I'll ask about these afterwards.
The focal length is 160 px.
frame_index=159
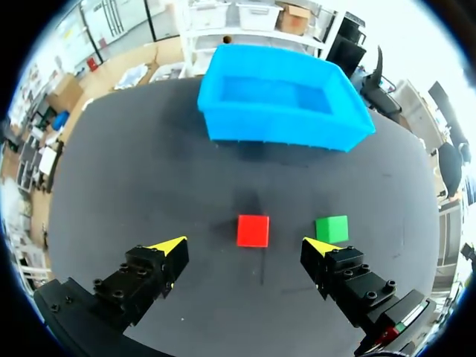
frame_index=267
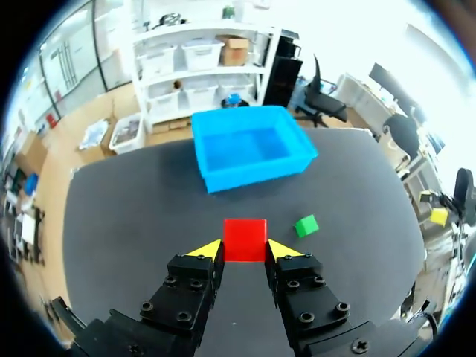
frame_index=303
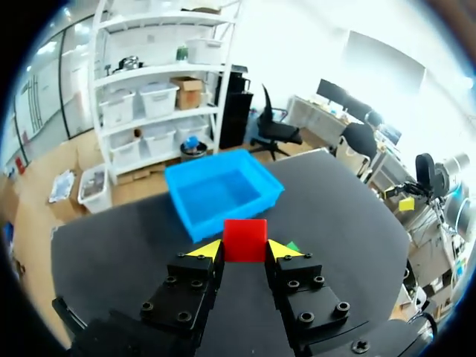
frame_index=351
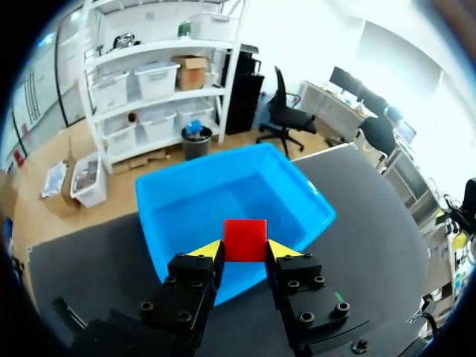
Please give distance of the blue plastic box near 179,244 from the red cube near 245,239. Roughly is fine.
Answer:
Around 13 cm
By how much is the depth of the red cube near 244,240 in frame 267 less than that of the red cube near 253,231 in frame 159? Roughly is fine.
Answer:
4 cm
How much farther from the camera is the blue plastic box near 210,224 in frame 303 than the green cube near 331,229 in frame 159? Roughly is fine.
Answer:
12 cm
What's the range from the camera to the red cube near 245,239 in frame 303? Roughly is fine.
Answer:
Around 11 cm
